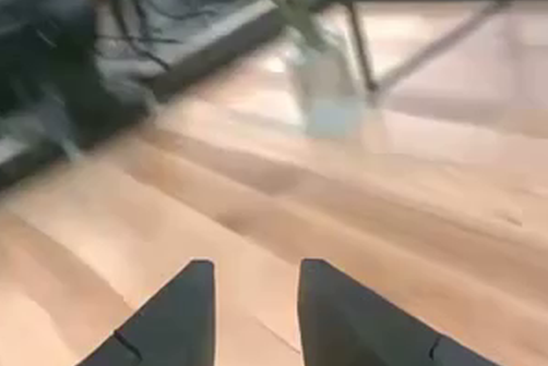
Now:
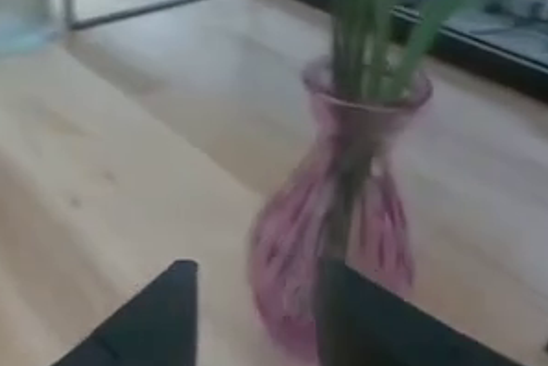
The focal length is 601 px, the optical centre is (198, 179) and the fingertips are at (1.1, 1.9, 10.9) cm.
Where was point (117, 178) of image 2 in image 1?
[532, 190]
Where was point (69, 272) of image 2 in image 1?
out of view
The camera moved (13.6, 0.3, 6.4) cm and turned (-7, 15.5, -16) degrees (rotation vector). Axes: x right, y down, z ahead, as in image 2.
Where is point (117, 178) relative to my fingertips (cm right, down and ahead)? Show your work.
Match in image 1: (532, 190)
Lens distortion: small
With the camera's turn undone = (532, 190) rotated by (7, -15.5, 16) degrees = (340, 181)
Shift in x = 340 - 117 = 223 px
Pixels from centre = 340 - 198 = 142 px
Depth = (focal length * move right - pixels from centre * move ahead) / shift = (601 * 13.6 - 142 * 6.4) / 223 = (8173.6 - 908.8) / 223 = 7264.8 / 223 = 32.6 cm
Right of the camera = (x - centre x) * depth / focal length = (117 - 198) * 32.6 / 601 = -4.4 cm
Down from the camera = (y - centre y) * depth / focal length = (178 - 179) * 32.6 / 601 = -0.1 cm
From the fingertips = (right, down, depth) - fingertips = (-4.4, -0.1, 32.6) - (1.1, 1.9, 10.9) = (-5.5, -2.0, 21.7) cm
Is that point where the fingertips would close? no
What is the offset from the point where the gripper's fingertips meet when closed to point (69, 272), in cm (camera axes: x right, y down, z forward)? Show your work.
Match in image 1: out of view, so can't triangulate
Depth by eye ≈ 26.5 cm
Right of the camera = (x - centre x) * depth / focal length = (69 - 198) * 26.5 / 601 = -5.7 cm
Down from the camera = (y - centre y) * depth / focal length = (272 - 179) * 26.5 / 601 = 4.1 cm
From the fingertips = (right, down, depth) - fingertips = (-5.7, 4.1, 26.5) - (1.1, 1.9, 10.9) = (-6.8, 2.2, 15.6) cm
Is that point where the fingertips would close? no
